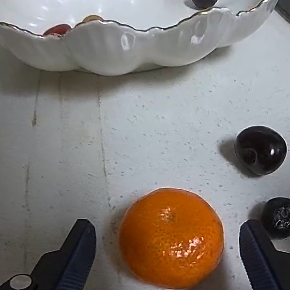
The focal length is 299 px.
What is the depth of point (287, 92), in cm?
21.4
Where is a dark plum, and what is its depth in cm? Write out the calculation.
Pixel: (260, 150)
Endpoints: (242, 130), (279, 167)
Size in pixels = √((279 − 242)² + (167 − 130)²) = 52 px
Real size ≈ 2.9 cm
Distance from the camera = focal length × real size ÷ size in pixels = 299 × 2.9 ÷ 52 = 16.7 cm
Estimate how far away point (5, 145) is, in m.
0.18
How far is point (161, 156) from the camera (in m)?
0.18
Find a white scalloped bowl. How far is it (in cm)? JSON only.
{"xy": [122, 47], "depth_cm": 15.9}
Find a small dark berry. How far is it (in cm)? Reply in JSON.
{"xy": [280, 216], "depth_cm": 13.7}
